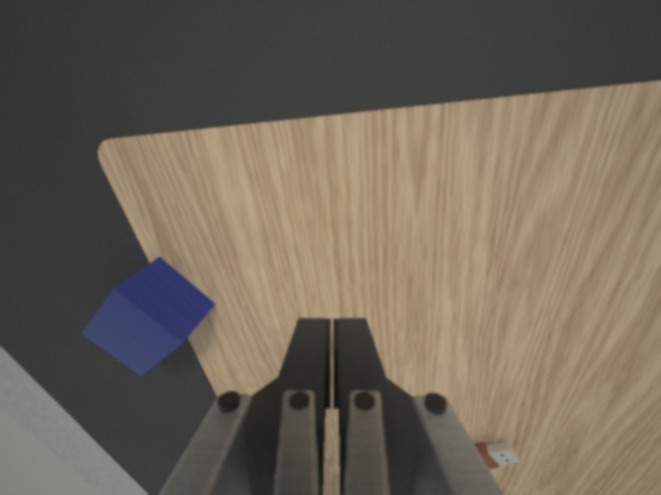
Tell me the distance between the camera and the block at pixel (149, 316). 13 centimetres.
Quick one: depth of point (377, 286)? 13 centimetres or so.
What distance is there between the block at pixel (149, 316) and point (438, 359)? 14 centimetres
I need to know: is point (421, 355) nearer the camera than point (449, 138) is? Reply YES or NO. NO
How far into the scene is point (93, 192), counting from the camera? 14 centimetres or so.
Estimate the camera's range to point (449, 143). About 9 centimetres.
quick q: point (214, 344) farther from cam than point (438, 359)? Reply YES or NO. YES
